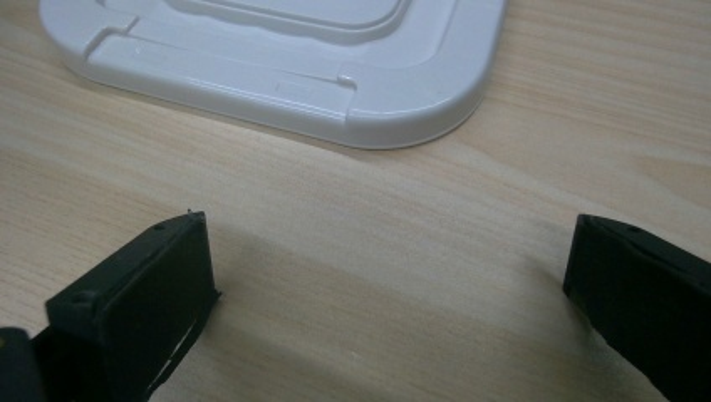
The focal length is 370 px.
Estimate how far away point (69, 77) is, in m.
0.133
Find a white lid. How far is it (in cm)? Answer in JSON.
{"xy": [277, 57], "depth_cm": 12.4}
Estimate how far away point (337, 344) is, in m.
0.091
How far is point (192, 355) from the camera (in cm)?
8.9
